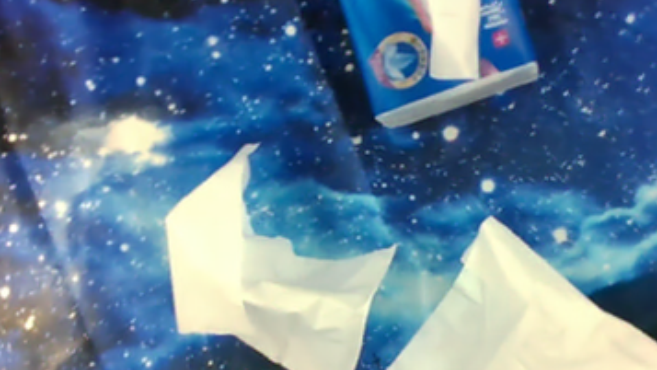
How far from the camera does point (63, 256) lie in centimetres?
55.4

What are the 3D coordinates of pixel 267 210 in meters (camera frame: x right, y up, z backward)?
(-0.038, -0.016, -0.523)

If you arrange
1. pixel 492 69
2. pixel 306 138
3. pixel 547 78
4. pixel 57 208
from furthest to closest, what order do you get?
pixel 57 208 → pixel 306 138 → pixel 547 78 → pixel 492 69

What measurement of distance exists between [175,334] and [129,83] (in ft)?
0.530

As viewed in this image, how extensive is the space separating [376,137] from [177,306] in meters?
0.156

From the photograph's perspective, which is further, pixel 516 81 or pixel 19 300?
pixel 19 300

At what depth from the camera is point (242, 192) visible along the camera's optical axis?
528mm

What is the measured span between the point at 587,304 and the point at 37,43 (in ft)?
1.260

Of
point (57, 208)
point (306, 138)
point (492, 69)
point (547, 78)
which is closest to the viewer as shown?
point (492, 69)

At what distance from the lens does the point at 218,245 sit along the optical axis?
47.8 cm

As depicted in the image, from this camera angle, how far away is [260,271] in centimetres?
48.8

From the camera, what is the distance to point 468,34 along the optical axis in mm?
408

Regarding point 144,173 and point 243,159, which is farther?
point 144,173

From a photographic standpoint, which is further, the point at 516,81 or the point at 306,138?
the point at 306,138

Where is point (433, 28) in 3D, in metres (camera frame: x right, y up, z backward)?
(0.052, 0.076, -0.412)

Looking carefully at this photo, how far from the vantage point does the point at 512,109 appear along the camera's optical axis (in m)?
0.490

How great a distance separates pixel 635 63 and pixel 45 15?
370mm

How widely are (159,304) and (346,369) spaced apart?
0.132 meters

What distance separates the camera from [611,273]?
47.2 centimetres

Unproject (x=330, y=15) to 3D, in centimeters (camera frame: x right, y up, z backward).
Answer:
(0.2, 10.3, -51.8)

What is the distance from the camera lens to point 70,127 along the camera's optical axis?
55.6 centimetres

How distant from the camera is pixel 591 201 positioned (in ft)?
1.563

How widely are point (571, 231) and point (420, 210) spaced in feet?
0.297
